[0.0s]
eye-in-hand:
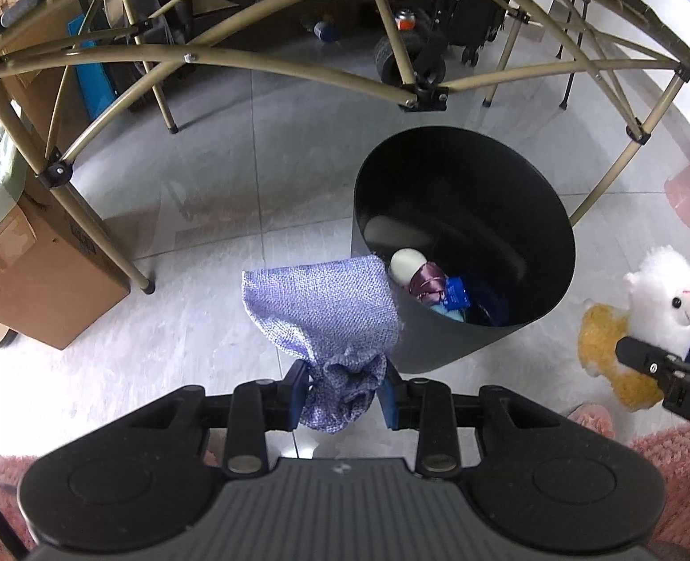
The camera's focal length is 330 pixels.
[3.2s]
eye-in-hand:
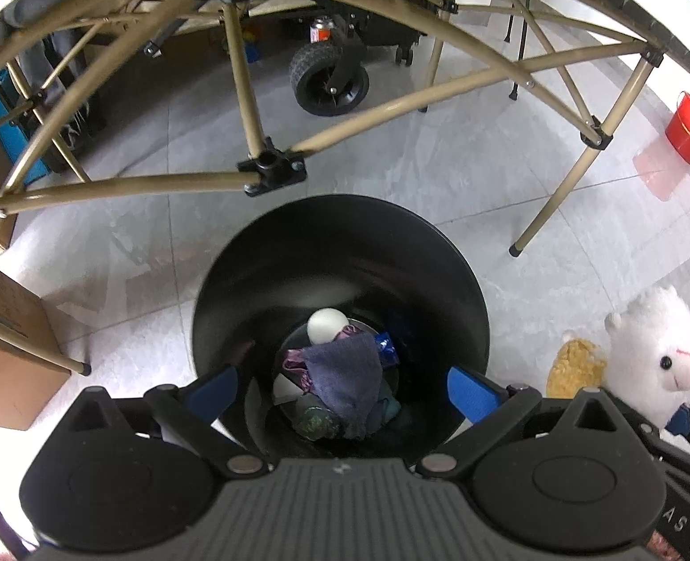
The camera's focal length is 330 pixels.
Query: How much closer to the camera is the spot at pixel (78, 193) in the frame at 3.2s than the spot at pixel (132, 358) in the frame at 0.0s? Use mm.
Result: 302
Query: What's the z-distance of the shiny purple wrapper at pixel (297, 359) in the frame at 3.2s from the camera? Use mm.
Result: 440
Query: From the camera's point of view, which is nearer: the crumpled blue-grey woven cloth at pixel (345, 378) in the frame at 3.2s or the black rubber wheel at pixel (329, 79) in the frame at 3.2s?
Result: crumpled blue-grey woven cloth
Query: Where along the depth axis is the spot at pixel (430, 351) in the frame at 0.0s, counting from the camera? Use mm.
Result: 322
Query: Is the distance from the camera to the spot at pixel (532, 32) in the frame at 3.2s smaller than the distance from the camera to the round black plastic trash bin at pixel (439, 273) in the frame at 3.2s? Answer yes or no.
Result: no
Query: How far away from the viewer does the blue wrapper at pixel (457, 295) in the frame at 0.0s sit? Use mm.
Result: 501
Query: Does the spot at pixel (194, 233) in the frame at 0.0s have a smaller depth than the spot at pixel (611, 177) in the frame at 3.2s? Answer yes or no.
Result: yes
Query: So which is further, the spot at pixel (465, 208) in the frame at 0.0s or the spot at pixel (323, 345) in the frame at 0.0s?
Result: spot at pixel (465, 208) in the frame at 0.0s
